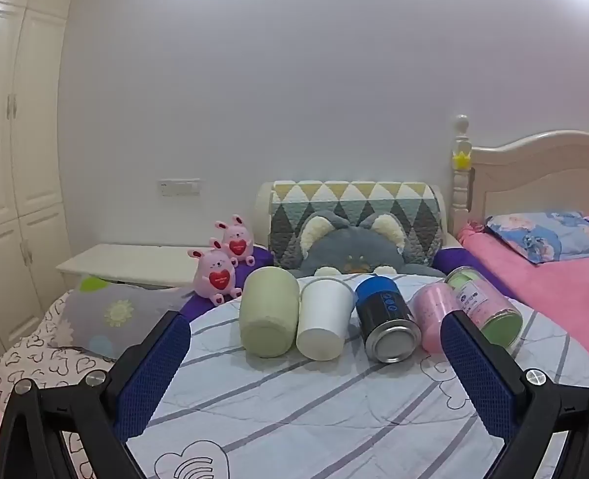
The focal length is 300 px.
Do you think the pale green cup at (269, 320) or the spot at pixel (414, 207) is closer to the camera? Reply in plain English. The pale green cup at (269, 320) is closer.
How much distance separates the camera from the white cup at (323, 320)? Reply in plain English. 12.6 in.
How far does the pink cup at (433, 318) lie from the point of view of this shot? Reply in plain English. Looks like 12.2 in.
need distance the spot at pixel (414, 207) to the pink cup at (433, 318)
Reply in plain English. They're about 33.6 in apart.
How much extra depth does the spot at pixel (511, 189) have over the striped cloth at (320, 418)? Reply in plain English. 34.3 in behind.
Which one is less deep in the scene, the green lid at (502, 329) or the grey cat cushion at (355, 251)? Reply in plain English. Going with the green lid.
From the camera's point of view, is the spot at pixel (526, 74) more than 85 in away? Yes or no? no
